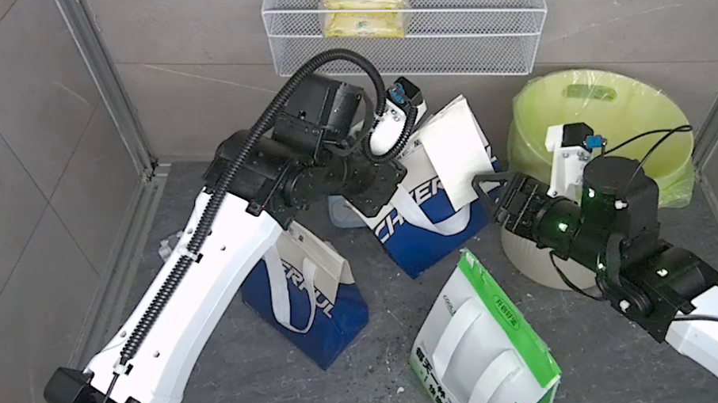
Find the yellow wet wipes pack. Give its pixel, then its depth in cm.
(352, 9), 88.8 cm
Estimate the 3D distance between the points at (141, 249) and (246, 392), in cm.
37.3
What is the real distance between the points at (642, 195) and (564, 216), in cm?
10.8
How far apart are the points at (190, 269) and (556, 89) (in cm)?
70.6
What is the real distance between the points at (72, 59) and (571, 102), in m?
0.872
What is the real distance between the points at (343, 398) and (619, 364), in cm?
44.9
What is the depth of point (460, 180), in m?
0.751
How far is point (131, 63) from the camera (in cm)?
109.2
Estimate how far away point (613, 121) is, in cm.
97.6
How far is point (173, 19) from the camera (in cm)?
101.5
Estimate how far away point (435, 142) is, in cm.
71.4
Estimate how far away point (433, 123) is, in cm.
70.5
